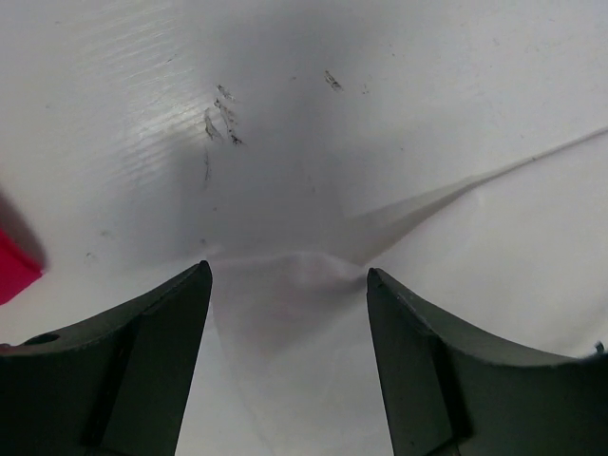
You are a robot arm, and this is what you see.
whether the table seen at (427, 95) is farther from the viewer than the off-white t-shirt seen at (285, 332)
No

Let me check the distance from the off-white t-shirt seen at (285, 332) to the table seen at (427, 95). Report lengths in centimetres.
Approximately 13.2 cm

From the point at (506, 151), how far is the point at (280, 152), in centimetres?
Approximately 10.8 cm

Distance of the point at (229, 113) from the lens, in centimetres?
Approximately 15.3 cm

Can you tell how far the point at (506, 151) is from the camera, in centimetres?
Approximately 17.6 cm

